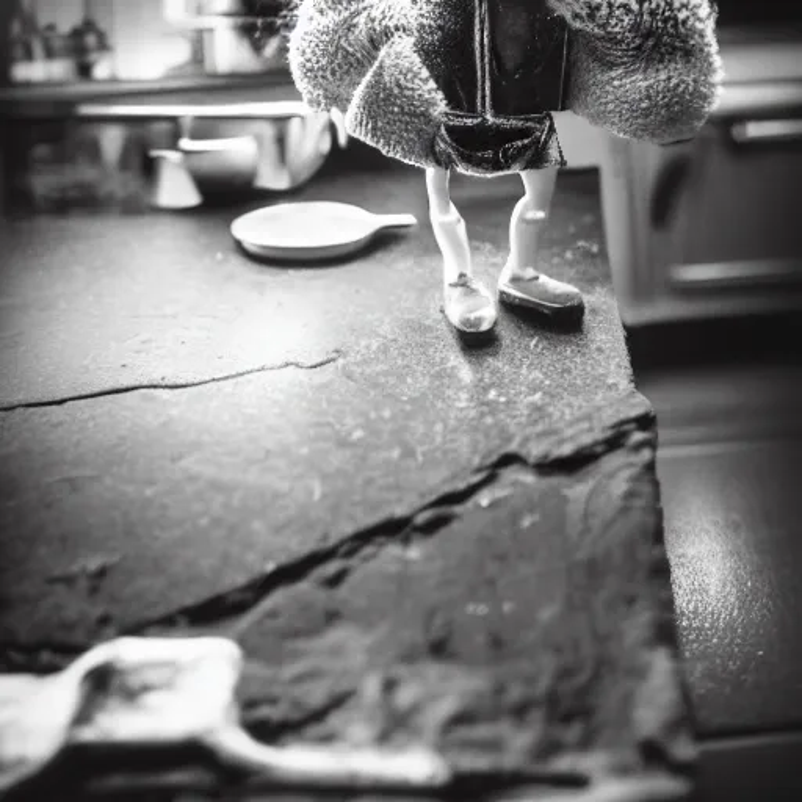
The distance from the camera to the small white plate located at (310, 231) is 591 mm.
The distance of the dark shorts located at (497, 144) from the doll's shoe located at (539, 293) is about 61 mm.
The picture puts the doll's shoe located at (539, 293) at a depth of 526 mm.
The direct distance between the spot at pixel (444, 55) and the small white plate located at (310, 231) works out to 128 mm.
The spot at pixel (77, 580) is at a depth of 430 mm.
